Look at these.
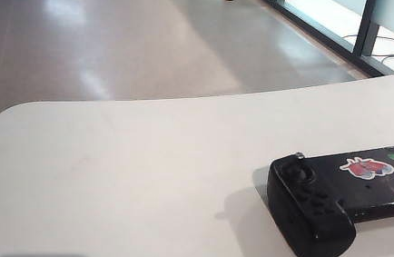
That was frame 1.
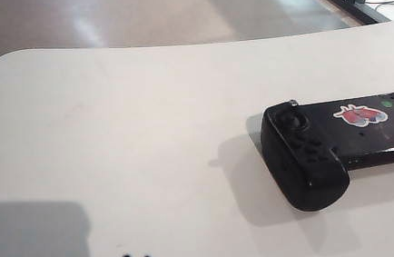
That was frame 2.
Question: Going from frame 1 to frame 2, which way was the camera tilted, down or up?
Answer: down

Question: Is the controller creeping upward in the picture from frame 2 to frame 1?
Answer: no

